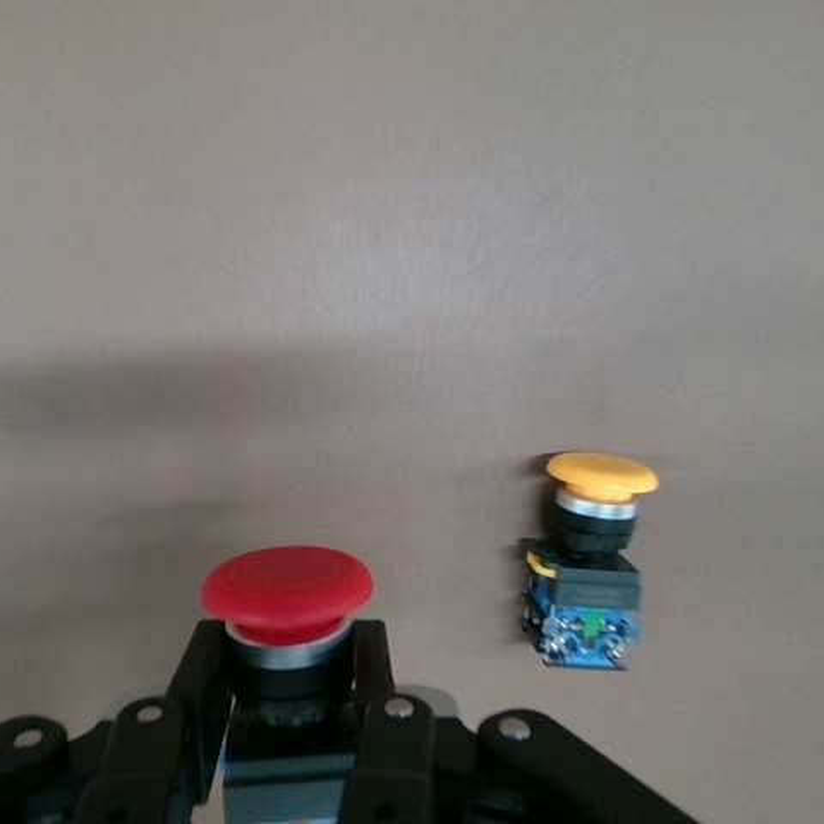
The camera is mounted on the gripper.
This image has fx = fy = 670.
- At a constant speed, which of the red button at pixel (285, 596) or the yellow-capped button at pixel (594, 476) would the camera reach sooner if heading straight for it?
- the red button
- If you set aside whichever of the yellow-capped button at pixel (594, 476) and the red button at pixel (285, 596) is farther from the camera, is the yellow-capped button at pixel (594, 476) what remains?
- no
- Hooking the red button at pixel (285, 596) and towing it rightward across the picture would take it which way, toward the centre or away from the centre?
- toward the centre
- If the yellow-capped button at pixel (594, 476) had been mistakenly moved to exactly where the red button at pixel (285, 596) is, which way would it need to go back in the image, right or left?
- right
